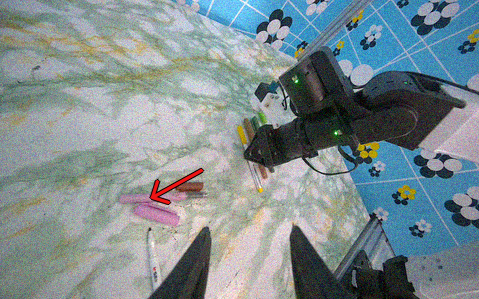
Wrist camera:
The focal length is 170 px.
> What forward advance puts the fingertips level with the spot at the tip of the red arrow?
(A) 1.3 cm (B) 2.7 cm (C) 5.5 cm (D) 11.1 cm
D
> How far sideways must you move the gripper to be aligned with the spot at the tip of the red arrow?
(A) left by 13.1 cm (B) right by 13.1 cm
A
